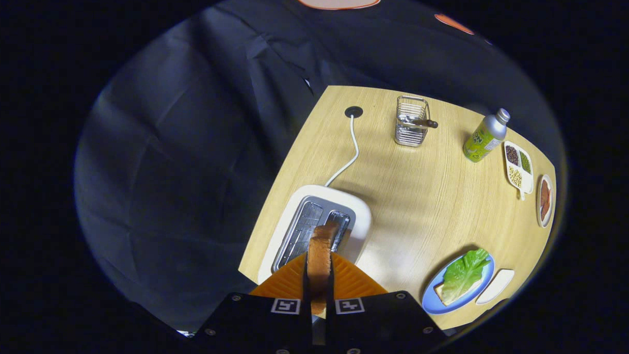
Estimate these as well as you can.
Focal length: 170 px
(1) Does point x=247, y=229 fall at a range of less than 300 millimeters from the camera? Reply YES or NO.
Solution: NO
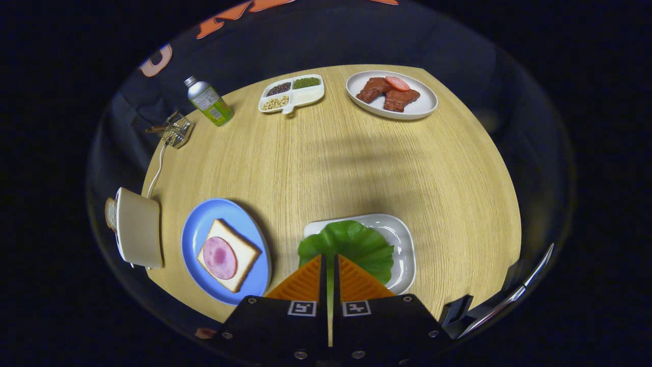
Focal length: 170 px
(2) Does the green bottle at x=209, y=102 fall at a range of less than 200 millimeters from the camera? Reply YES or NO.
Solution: NO
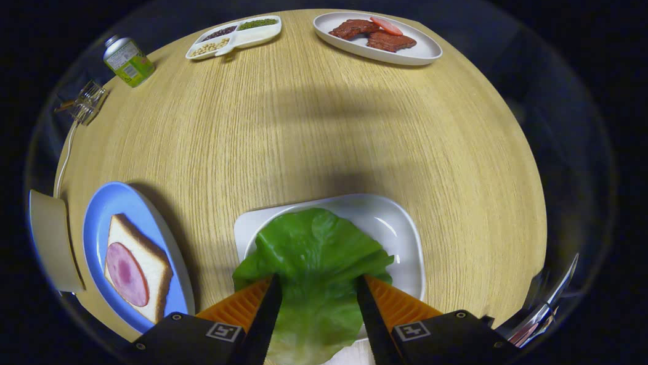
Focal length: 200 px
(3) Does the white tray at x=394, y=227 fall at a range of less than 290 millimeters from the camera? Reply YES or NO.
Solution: YES
